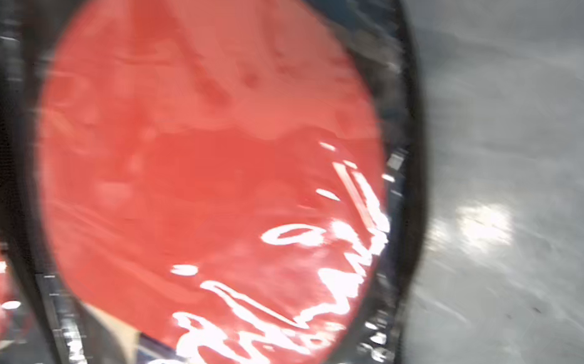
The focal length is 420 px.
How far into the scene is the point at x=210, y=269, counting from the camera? Approximately 0.164 m
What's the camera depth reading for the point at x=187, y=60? Approximately 0.143 m
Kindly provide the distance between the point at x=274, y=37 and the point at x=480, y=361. Approximately 0.159 m
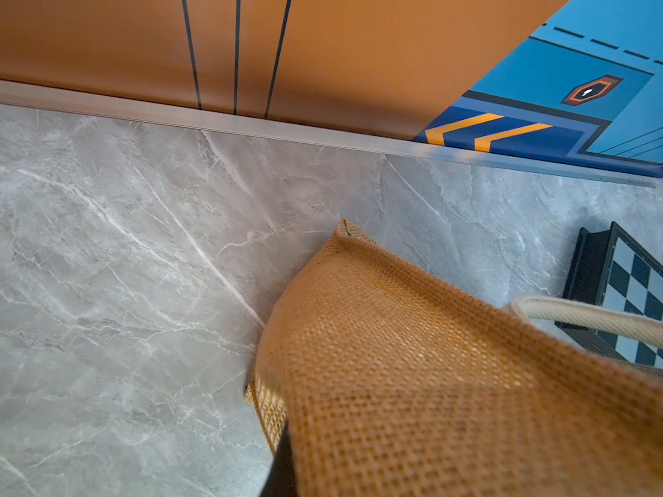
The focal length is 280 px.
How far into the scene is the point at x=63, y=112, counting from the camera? Approximately 0.235 m
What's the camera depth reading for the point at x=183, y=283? Approximately 0.250 m
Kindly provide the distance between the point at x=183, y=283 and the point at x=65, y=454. Approximately 0.147 m
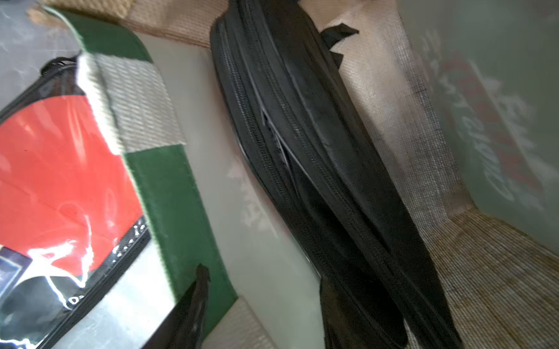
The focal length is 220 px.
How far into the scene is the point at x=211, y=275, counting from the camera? Approximately 0.091 m
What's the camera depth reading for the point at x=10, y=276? Approximately 0.181 m
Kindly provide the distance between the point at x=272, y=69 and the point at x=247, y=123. Approximately 0.033 m
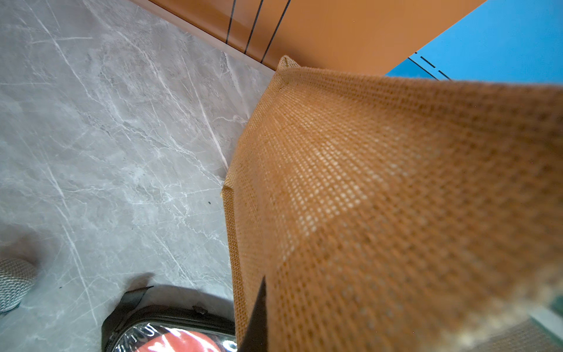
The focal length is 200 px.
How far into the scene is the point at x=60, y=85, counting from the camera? Approximately 0.255 m
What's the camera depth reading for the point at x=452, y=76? Approximately 0.323 m
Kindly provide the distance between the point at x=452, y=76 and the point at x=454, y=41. Approximately 0.064 m
